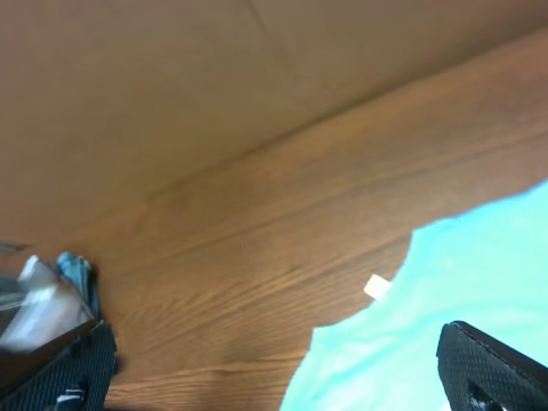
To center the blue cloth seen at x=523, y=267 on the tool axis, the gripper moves 28 cm right and 17 cm down.
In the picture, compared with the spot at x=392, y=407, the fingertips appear higher.
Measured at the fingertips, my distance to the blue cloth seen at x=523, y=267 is 43 cm.
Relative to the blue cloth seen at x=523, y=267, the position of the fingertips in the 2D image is lower.
